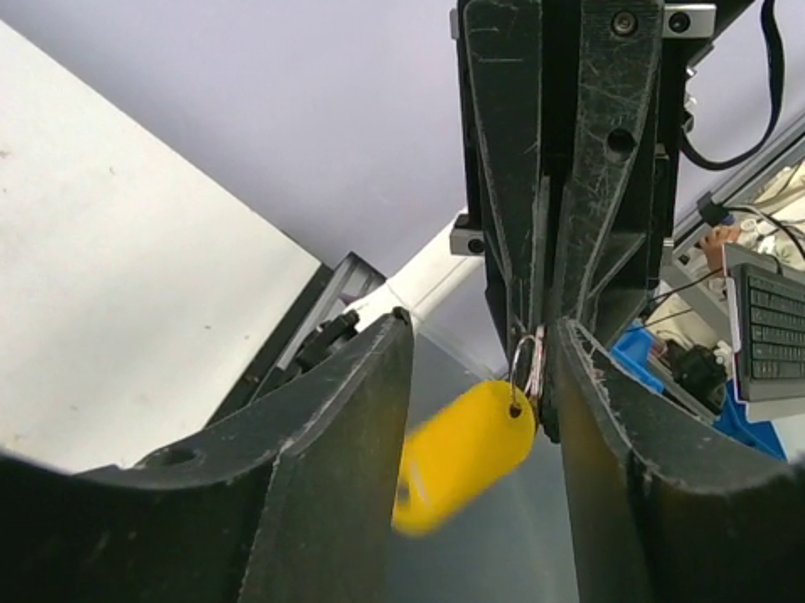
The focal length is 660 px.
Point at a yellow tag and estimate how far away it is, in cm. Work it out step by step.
Location: (474, 440)
Edges: (429, 421), (481, 491)
Apparent span = sqrt((481 - 429)**2 + (491 - 421)**2) = 87 px
Real span ~ 2.1 cm
Distance from the camera = focal length * real span / apparent span = 660 * 2.1 / 87 = 15.9 cm
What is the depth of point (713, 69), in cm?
76.1
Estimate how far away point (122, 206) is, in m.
0.71
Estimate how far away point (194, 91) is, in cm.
85.2
